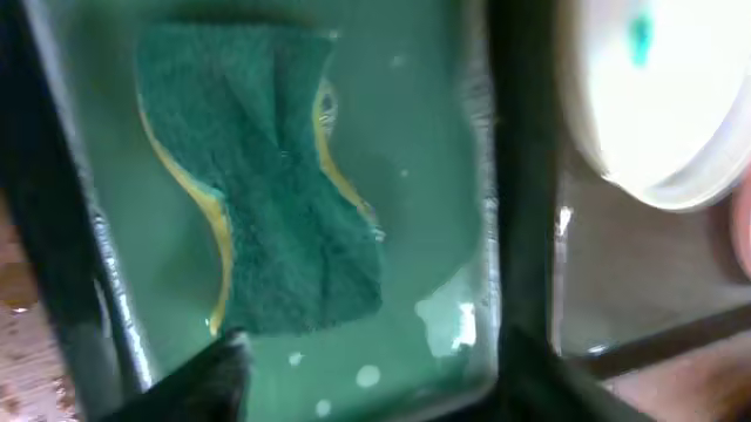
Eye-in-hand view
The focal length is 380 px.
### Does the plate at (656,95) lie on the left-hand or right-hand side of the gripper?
Right!

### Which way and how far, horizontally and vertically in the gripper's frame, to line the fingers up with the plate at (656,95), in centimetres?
Move 16.7 centimetres to the right and 3.5 centimetres up.

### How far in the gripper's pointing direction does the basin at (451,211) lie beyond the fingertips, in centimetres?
About 10.3 centimetres, forward only.

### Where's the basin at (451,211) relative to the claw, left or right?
Right for the basin at (451,211).

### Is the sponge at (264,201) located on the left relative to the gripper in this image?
Yep.

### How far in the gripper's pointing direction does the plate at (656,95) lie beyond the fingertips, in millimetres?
164 millimetres or so.

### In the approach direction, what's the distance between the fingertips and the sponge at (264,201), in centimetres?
6.1 centimetres more.

